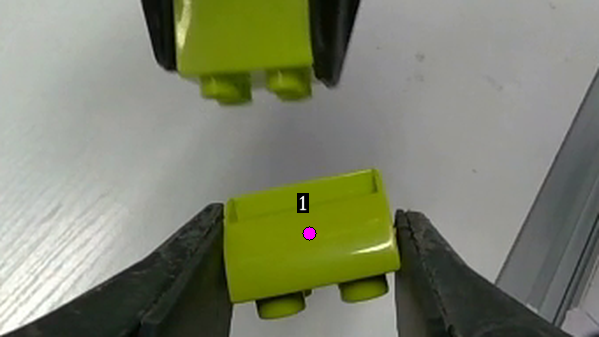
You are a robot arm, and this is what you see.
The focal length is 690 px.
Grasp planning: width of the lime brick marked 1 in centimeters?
3.2 cm
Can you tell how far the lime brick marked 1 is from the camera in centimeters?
12.7 cm
